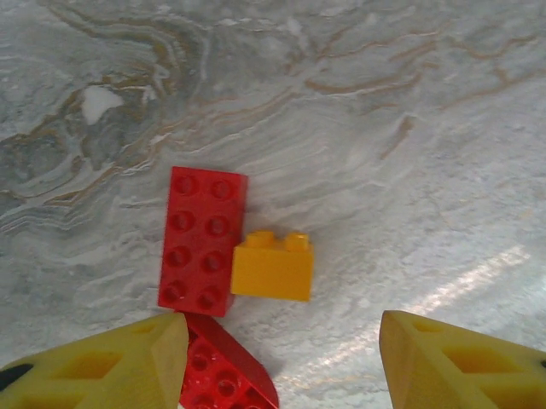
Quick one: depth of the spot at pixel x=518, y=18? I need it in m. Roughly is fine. 0.15
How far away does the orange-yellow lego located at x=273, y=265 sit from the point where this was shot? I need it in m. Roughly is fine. 0.13
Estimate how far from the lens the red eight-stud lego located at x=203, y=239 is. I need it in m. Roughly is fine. 0.15
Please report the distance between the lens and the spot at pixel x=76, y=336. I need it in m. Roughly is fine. 0.18
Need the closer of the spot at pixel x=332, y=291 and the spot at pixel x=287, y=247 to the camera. spot at pixel x=287, y=247
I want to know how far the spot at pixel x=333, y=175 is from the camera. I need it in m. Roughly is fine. 0.16
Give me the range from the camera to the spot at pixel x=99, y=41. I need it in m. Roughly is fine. 0.17
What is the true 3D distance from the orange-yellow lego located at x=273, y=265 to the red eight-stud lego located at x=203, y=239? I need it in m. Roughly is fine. 0.03
